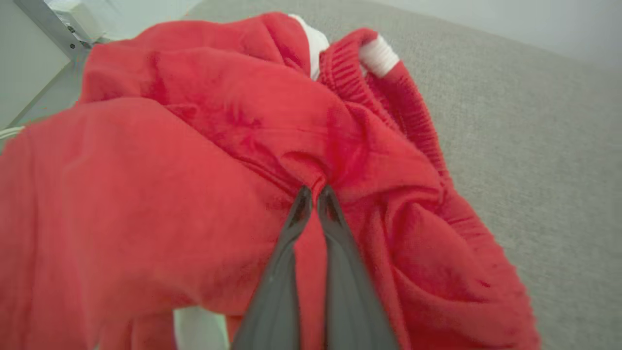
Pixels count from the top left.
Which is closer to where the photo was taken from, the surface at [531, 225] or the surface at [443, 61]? the surface at [531, 225]
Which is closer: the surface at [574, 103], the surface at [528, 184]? the surface at [528, 184]
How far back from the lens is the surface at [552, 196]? about 11.7 centimeters
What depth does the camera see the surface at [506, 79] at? about 15.8 centimeters
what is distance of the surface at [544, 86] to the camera about 15.9 centimeters
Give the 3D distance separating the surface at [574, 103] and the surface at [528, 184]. about 9.3 centimeters
